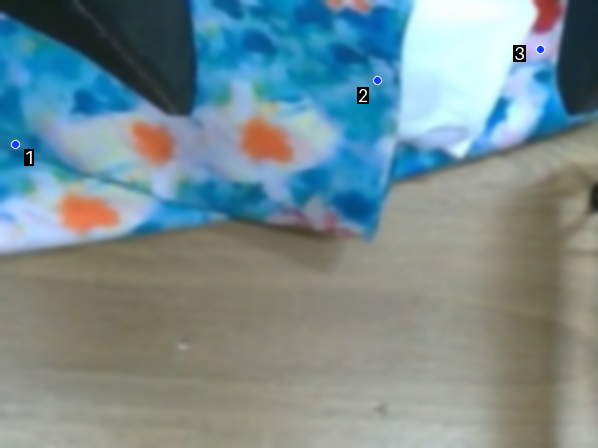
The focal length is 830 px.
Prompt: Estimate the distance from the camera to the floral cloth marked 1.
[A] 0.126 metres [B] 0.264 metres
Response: B

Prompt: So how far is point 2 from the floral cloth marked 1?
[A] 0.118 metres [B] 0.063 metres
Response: A

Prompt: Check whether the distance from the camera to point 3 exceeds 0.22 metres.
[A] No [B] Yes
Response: B

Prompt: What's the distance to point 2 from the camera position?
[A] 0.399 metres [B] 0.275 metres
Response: B

